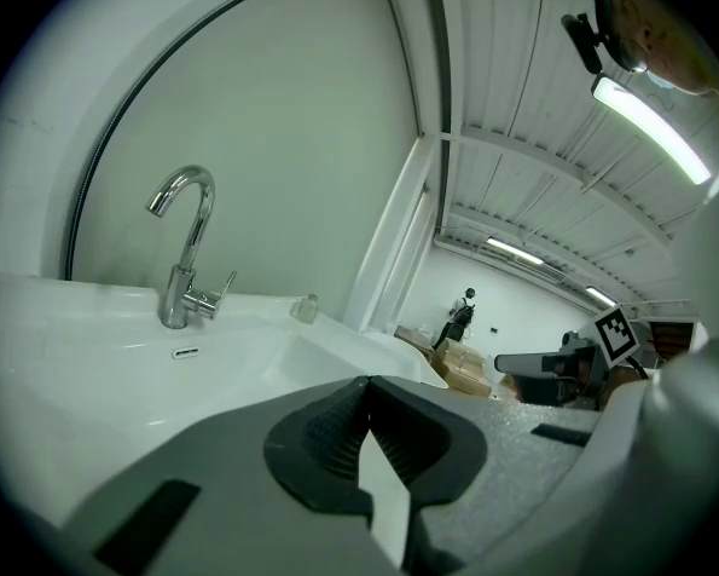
(1) What depth would a depth sensor at the camera report for pixel (349,136)? Round it.
Solution: Around 74 centimeters.
(2) Answer this for the image: pixel (247,177) closer to the camera than pixel (424,208)?
Solution: Yes.
(3) Can you tell how far pixel (204,324) is from the camera? Round it.
Solution: Around 31 centimeters.
(4) What's the depth of pixel (261,390) in this frame? Round it.
Solution: Around 39 centimeters.
(5) How far does the camera sit from pixel (381,255)? Round it.
Solution: Around 155 centimeters.
(6) What's the range from the camera to pixel (512,321)? Round it.
Solution: Around 369 centimeters.
(7) Calculate the distance from pixel (204,324) to pixel (247,177). Round it.
Solution: Around 43 centimeters.
